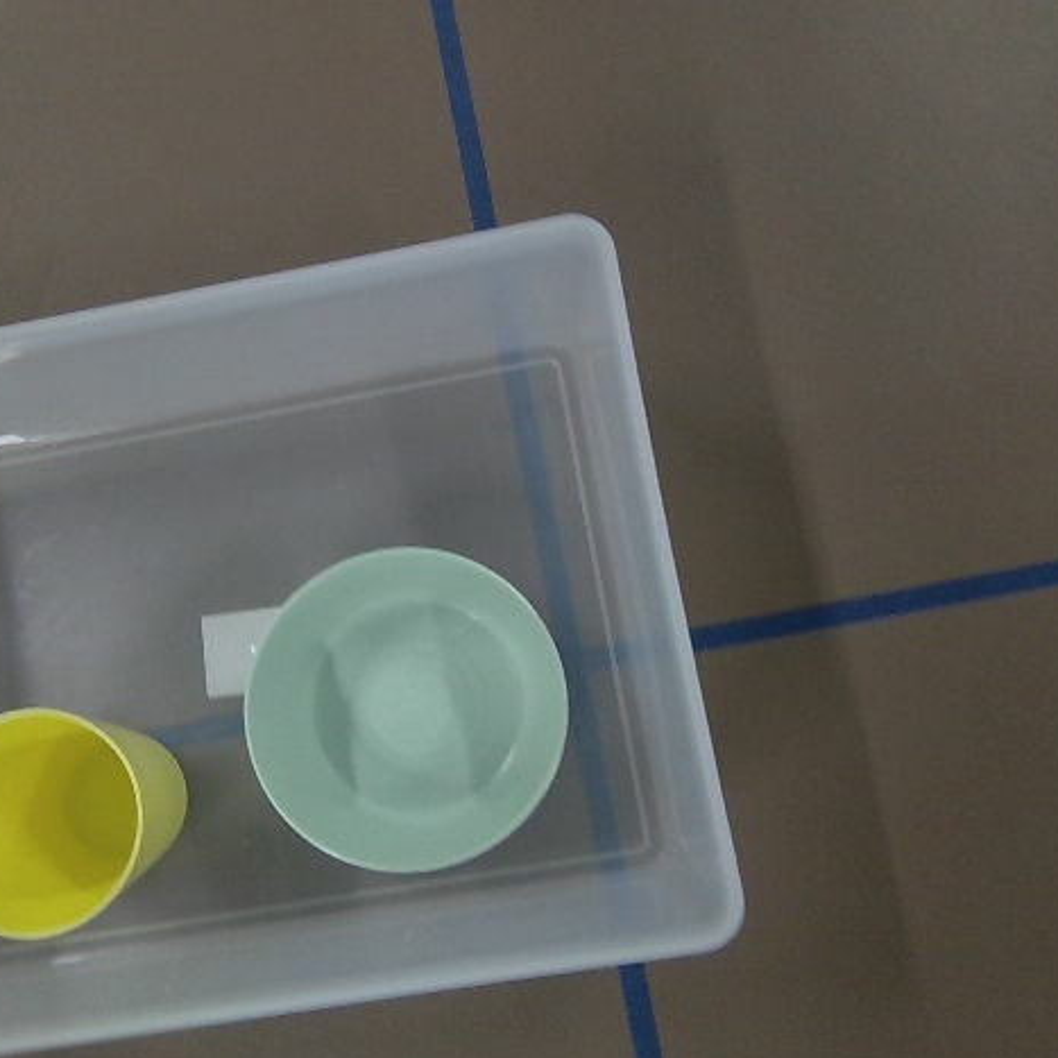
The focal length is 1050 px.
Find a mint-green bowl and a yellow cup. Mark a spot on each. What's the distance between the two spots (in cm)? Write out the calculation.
Mint-green bowl: pixel (408, 692), depth ≈ 43.1 cm
Yellow cup: pixel (53, 805), depth ≈ 42.6 cm
Difference in the image plane ≈ 15.0 cm
Depth difference = 43.1 − 42.6 = 0.5 cm
Distance = √(difference in the image plane² + depth difference²) = √(15.0² + 0.5²) = 15.0 cm
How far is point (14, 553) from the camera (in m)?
0.457
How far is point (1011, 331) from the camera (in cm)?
43.4
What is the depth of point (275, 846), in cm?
43.1
